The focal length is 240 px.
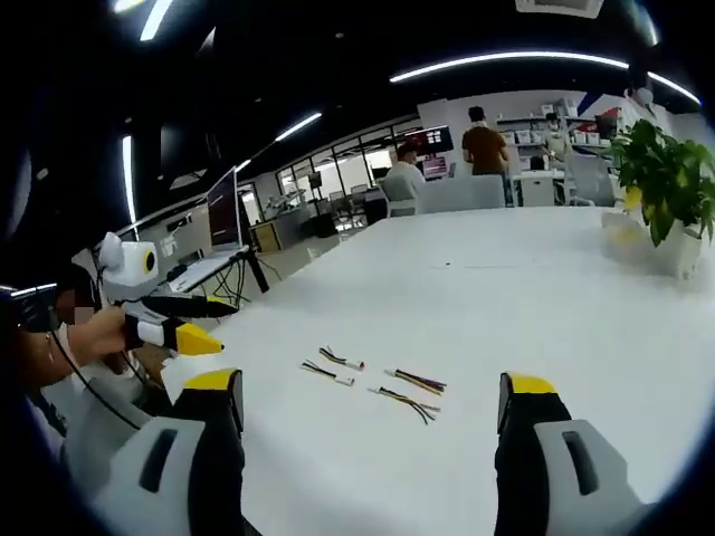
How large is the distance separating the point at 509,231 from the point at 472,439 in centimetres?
64.6

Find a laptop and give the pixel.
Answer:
(223, 207)

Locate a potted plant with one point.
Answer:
[665, 168]

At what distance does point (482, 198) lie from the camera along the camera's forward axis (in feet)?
3.149

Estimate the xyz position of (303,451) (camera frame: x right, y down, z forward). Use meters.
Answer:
(-0.066, 0.196, 0.195)

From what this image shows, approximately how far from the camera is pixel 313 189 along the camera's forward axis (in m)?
4.761

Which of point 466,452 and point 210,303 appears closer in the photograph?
point 466,452

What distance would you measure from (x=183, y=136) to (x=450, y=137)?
15.153 feet

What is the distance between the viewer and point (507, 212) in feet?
2.726

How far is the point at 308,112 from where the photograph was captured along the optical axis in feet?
12.011

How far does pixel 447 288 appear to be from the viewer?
1.444 ft

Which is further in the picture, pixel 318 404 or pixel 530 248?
pixel 530 248

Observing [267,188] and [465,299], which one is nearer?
[465,299]

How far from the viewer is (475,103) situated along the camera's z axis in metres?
3.567

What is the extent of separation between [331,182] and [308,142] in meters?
1.182

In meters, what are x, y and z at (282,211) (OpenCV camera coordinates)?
(-1.932, -1.404, 5.178)

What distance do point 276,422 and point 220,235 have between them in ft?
2.247

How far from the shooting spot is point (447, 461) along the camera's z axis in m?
0.152

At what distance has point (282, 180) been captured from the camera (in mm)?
5325
